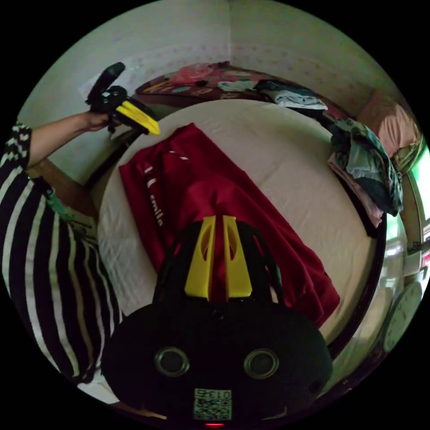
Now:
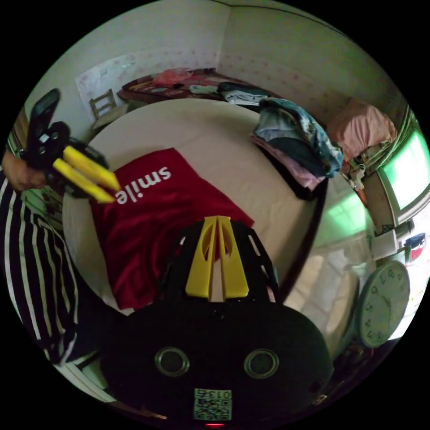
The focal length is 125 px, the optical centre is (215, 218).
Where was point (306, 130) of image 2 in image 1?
[389, 177]
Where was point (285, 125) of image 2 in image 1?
[374, 167]
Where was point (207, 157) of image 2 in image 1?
[301, 199]
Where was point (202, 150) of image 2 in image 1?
[292, 187]
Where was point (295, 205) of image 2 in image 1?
[366, 244]
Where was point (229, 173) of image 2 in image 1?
[324, 220]
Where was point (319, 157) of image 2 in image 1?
[391, 201]
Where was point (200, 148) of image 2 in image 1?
[289, 182]
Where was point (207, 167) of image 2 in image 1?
[304, 214]
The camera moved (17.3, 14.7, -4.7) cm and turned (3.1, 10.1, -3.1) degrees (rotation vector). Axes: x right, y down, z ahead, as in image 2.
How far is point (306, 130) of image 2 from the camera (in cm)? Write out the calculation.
Match in image 1: (389, 177)
Lens distortion: too large to triangulate
Depth ≈ 21.6 cm
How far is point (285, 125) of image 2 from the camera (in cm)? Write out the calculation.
Match in image 1: (374, 167)
Lens distortion: too large to triangulate
Depth ≈ 24.1 cm
